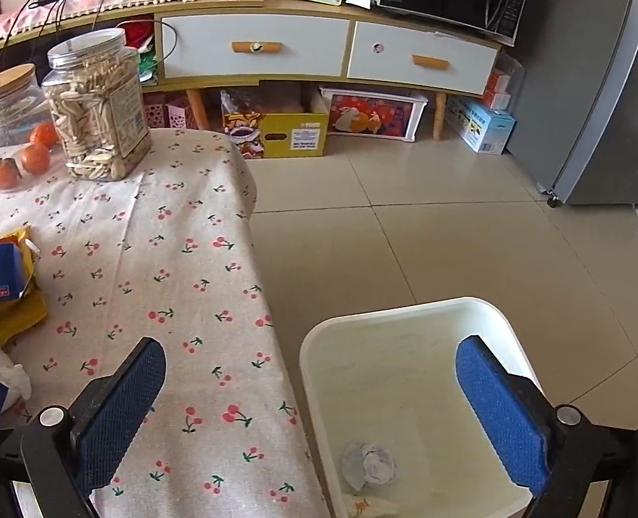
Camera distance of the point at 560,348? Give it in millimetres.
roughly 646 mm
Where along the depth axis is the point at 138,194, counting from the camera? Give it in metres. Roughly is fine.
roughly 0.32 m
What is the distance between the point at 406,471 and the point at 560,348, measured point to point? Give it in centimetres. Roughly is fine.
roughly 47 cm
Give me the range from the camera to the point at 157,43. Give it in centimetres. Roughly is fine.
roughly 70 cm
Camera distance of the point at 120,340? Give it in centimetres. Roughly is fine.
roughly 23 cm
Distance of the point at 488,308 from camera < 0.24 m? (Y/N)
N
